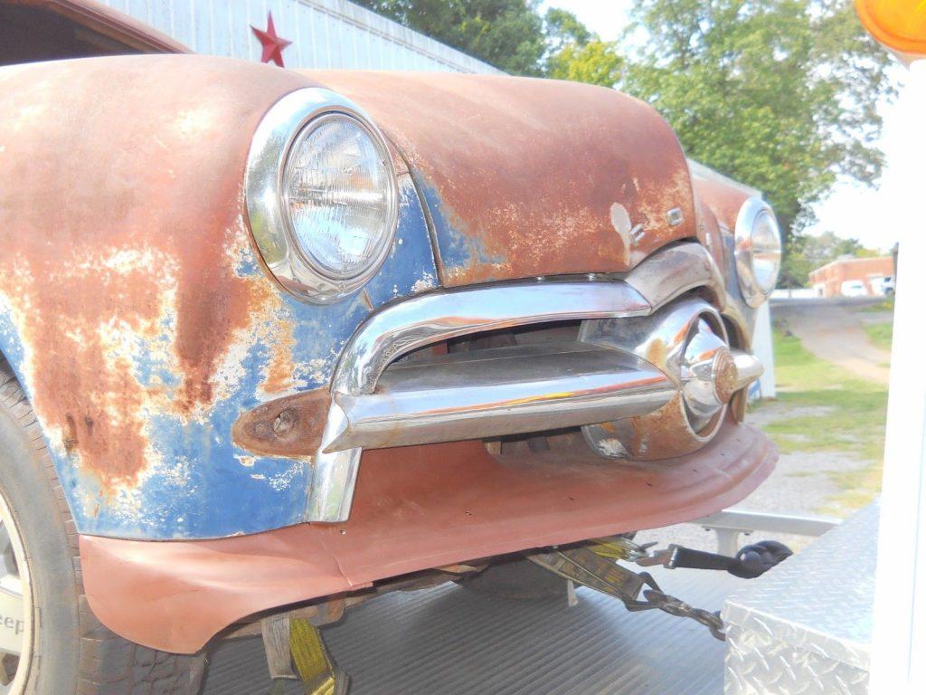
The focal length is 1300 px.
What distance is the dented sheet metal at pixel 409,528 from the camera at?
roughly 218.4 centimeters

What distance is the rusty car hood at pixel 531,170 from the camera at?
roughly 241.1 centimeters

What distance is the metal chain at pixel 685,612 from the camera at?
roughly 259.0 centimeters

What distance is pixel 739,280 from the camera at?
roughly 294.8 centimeters

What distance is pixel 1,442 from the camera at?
roughly 210.7 centimeters

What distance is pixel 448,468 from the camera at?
roughly 238.7 centimeters

